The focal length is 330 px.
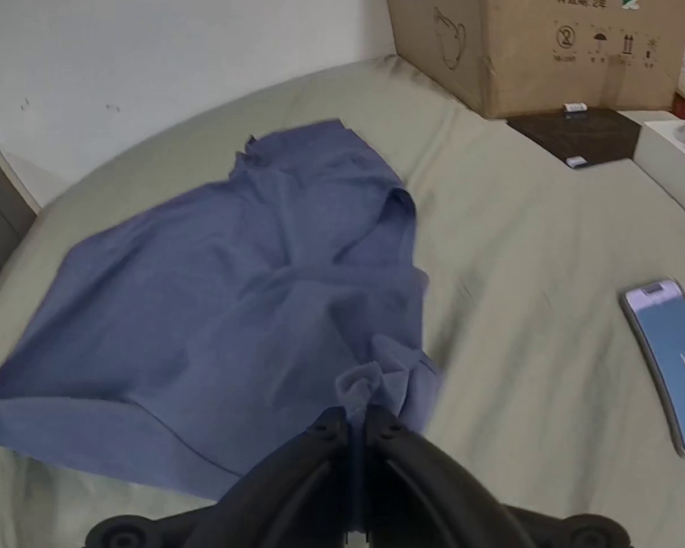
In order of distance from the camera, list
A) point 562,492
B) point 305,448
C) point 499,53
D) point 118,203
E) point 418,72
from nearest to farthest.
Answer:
point 305,448
point 562,492
point 499,53
point 118,203
point 418,72

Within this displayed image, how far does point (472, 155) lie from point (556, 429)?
0.346 meters

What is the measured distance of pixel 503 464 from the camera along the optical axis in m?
0.173

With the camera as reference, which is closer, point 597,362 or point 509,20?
point 597,362

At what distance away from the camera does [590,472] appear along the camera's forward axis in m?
0.148

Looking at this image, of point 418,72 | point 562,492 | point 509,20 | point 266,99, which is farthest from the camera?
point 266,99

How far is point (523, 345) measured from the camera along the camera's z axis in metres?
0.223

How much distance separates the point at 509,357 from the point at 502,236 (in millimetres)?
130

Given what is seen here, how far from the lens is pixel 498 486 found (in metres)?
0.164

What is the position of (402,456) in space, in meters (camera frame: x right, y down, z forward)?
(0.015, 0.047, 0.074)

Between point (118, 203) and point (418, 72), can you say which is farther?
point (418, 72)

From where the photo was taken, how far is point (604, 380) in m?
0.184

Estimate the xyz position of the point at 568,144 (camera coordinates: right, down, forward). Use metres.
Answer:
(0.323, -0.188, 0.370)

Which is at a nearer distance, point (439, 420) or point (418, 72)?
point (439, 420)

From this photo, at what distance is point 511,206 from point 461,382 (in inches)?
8.21

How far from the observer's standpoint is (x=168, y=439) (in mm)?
205

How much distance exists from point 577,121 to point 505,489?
54.8cm

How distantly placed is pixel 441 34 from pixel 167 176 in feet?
2.055

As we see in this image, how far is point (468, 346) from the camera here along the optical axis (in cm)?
23.5

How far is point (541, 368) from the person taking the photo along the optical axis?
8.17 inches

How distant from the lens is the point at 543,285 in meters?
0.251

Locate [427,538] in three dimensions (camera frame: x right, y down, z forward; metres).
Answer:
(0.018, 0.058, 0.054)

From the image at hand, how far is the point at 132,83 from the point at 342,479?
1179mm
